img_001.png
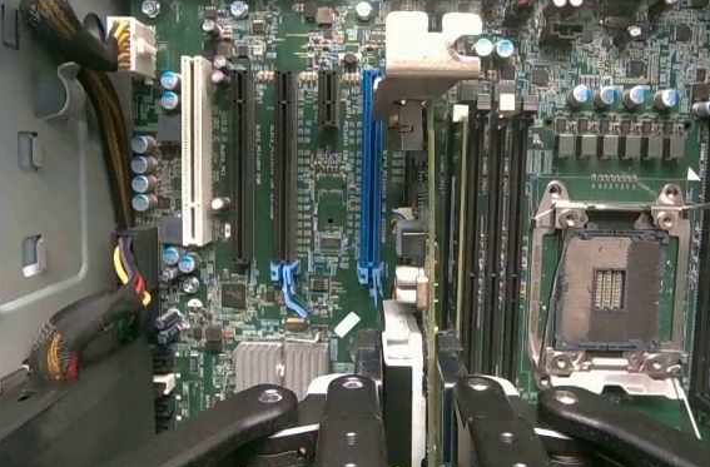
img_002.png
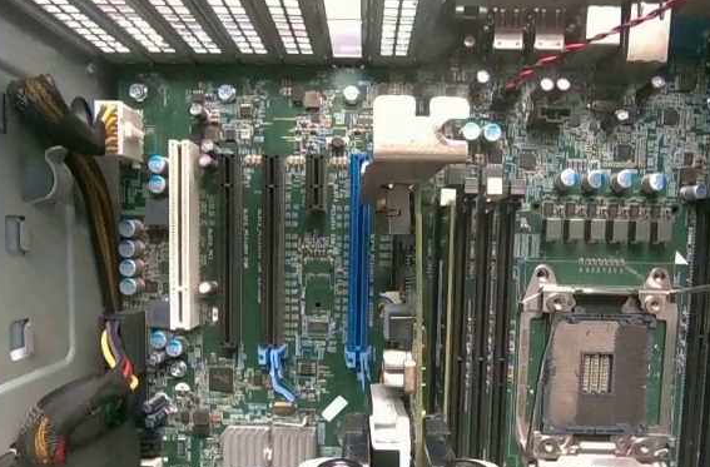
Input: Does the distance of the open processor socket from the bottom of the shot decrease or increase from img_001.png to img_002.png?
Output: decrease
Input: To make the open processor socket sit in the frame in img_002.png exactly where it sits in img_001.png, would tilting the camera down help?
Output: yes
